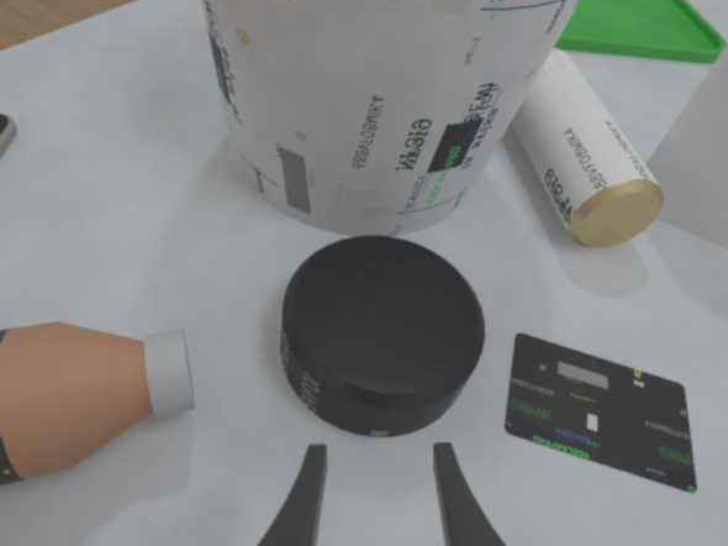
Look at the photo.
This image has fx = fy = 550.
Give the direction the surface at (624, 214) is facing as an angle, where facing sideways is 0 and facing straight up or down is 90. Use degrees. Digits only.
0
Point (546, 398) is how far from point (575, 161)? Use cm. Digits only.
13.0
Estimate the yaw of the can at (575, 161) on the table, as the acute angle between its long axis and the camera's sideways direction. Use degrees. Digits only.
81
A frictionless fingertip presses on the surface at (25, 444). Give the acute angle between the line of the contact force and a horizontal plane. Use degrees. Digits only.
31
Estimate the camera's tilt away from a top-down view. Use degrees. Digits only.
39
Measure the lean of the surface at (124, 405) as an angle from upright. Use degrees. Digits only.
28
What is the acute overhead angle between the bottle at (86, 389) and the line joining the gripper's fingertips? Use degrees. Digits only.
18
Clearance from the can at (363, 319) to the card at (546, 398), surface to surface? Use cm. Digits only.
2.1
